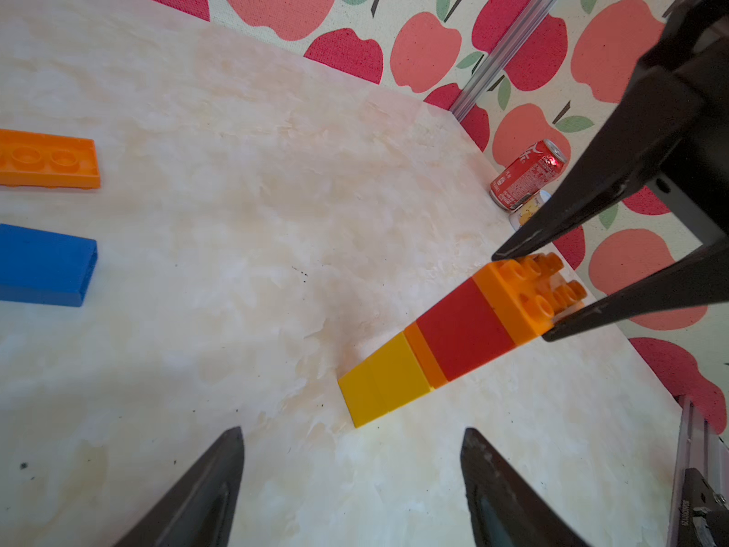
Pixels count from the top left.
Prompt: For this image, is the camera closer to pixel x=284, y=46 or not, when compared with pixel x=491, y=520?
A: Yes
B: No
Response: B

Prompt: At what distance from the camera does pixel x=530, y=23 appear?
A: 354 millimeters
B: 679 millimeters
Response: B

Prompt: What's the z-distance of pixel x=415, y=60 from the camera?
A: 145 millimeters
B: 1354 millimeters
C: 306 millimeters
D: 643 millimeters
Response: D

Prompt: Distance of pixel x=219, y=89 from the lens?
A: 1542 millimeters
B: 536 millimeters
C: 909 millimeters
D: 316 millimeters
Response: D

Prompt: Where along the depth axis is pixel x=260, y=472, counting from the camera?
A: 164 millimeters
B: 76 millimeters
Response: A

